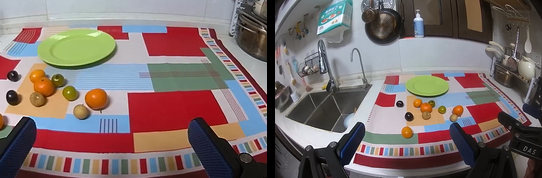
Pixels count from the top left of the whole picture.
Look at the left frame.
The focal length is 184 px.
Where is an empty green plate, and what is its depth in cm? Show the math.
Location: (76, 47)
Edges: (37, 54), (115, 41)
Size in the image = sqrt((115 - 37)**2 + (54 - 41)**2) = 79 px
Real size ~ 21.7 cm
Distance = focal length * real size / size in the image = 184 * 21.7 / 79 = 50.5 cm
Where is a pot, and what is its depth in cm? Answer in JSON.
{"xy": [257, 41], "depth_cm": 45.5}
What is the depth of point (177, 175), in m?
0.206
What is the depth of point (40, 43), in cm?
51.0
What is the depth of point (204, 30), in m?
0.607
